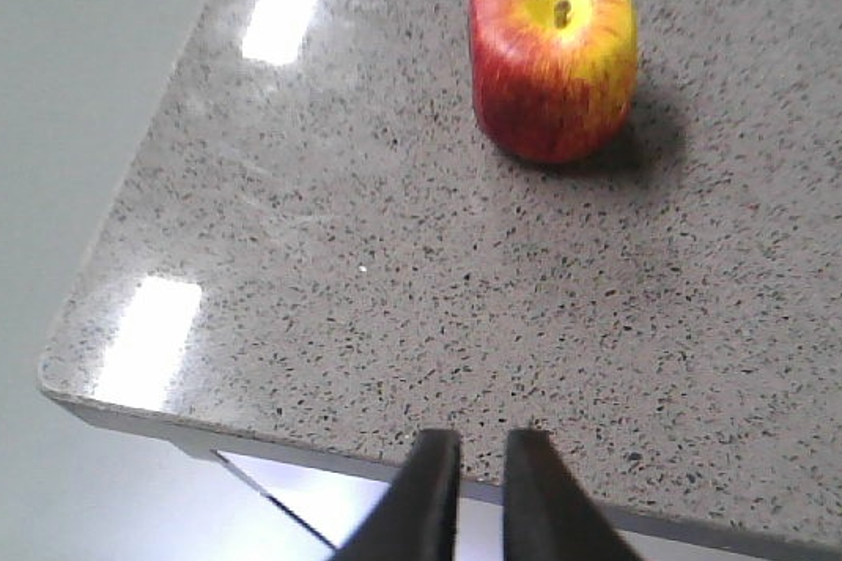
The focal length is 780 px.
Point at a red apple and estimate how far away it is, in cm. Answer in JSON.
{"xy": [551, 16], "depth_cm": 29.2}
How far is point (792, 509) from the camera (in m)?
0.269
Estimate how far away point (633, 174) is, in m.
0.330
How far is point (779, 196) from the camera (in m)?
0.326
